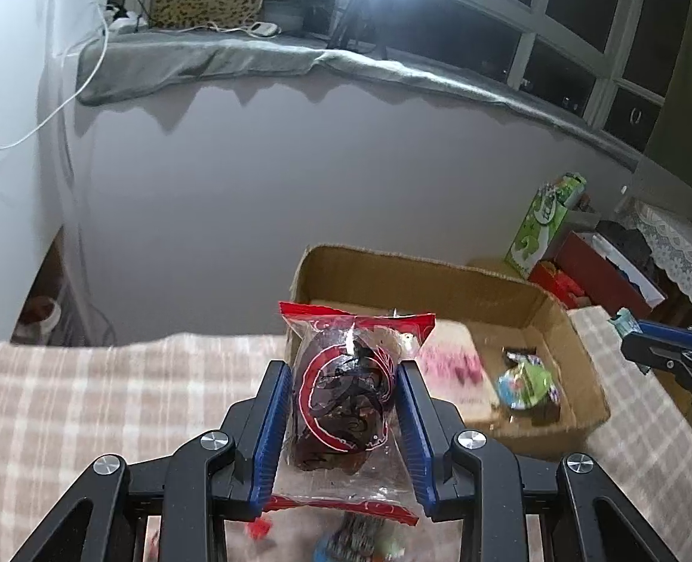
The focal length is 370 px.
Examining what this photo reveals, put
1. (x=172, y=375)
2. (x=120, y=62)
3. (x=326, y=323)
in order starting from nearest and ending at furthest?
(x=326, y=323)
(x=172, y=375)
(x=120, y=62)

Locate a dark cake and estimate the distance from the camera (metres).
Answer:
(344, 405), 0.106 metres

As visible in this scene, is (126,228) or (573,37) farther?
(573,37)

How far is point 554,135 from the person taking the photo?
763 millimetres

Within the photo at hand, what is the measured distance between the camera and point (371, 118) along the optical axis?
0.626 m

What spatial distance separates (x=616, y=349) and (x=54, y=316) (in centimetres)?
90.4

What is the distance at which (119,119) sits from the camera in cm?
48.0

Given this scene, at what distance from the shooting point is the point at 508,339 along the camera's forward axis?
357mm

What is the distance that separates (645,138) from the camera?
1.662 meters

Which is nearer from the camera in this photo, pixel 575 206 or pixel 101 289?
pixel 101 289

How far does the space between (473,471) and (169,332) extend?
86.0 cm

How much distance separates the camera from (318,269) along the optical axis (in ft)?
1.068

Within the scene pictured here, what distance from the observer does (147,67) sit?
1.442 ft

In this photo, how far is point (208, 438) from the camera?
77 millimetres

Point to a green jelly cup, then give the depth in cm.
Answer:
[526,390], 27.8 cm

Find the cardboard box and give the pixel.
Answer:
(547, 306)

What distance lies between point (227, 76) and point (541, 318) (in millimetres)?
557

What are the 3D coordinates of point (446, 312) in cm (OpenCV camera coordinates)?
(10.1, 3.2, 36.0)

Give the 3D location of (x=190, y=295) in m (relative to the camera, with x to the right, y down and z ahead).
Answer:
(-0.339, 0.031, 0.752)

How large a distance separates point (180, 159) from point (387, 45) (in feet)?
3.426
